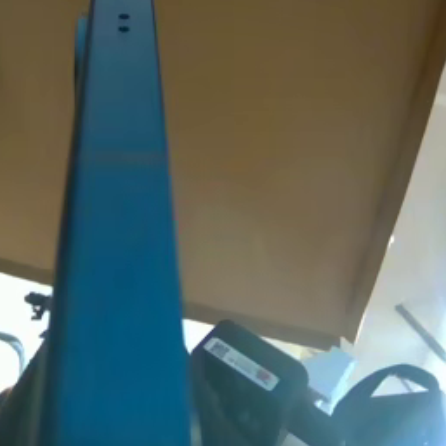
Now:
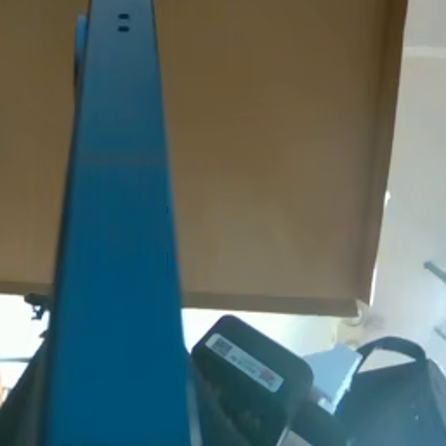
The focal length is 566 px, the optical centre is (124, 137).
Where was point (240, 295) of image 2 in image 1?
[224, 311]
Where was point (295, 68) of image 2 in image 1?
[325, 97]
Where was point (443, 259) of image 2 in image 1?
[414, 304]
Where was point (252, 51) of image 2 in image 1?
[286, 71]
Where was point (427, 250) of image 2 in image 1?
[401, 293]
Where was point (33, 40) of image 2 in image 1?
[68, 21]
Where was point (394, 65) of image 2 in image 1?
[424, 111]
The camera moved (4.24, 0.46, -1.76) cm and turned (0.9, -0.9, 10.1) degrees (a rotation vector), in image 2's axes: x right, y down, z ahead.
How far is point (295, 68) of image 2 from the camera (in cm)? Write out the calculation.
Same point in image 1: (325, 97)
Lens distortion: small
Without the rotation = (325, 97) rotated by (-0.9, 0.9, -10.1) degrees = (325, 70)
Parallax in x = 325 − 295 = 30 px
Pixels from centre = 325 − 124 = 201 px
Depth = (focal length × move right − pixels from centre × move ahead) / parallax = (566 × 4.24 − 201 × (-1.76)) / 30 = (2399.84 − (-353.76)) / 30 = 2753.6 / 30 = 91.8 cm
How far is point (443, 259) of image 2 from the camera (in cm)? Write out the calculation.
Same point in image 1: (414, 304)
Lens distortion: small
Without the rotation = (414, 304) rotated by (-0.9, 0.9, -10.1) degrees = (452, 260)
Parallax in x = 452 − 443 = 9 px, too small to triangulate
Depth ≈ 273.9 cm
